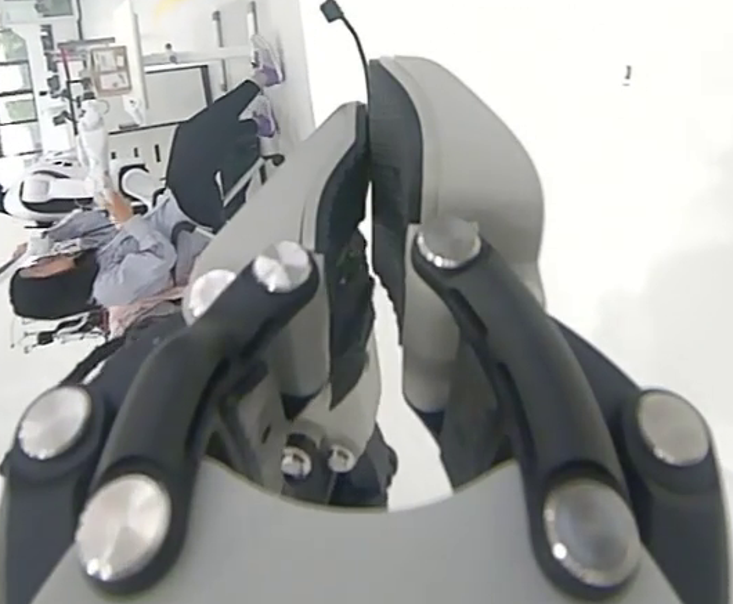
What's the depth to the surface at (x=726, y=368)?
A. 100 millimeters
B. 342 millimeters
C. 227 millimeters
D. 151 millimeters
B.
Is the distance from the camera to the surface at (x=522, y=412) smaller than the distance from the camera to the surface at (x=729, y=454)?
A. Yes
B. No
A.
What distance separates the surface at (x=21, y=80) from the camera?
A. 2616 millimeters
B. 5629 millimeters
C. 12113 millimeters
B.
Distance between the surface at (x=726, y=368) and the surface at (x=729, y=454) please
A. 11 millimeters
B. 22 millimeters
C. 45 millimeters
C.
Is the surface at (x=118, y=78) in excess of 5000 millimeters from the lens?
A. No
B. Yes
A.
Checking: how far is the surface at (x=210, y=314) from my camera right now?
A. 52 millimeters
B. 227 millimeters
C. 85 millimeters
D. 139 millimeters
C.
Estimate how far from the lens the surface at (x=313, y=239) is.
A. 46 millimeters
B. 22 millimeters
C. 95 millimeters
C.
